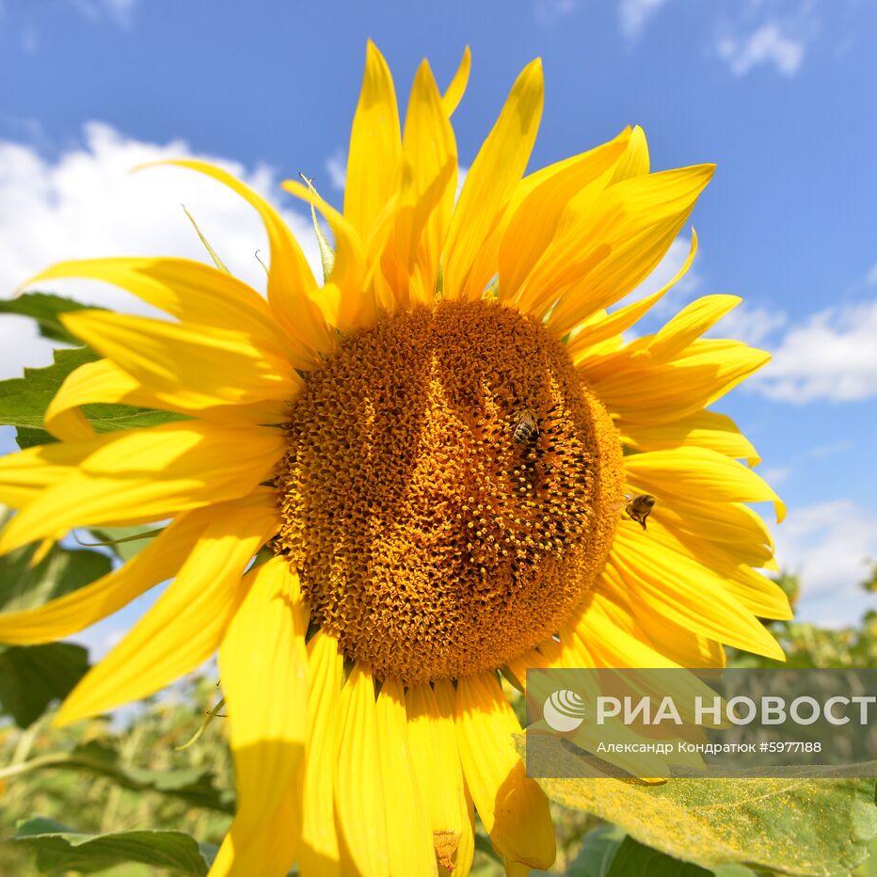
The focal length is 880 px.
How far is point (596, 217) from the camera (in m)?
0.365
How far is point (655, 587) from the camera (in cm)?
41.0
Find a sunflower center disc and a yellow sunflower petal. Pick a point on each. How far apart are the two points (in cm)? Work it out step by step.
Sunflower center disc: pixel (449, 491), depth ≈ 33.9 cm
Yellow sunflower petal: pixel (150, 478), depth ≈ 27.9 cm
Offset across the image ≈ 9.0 cm
Depth offset = 33.9 - 27.9 = 6.0 cm
Distance = √(offset across the image² + depth offset²) = √(9.0² + 6.0²) = 10.8 cm
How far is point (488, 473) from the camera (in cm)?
35.0
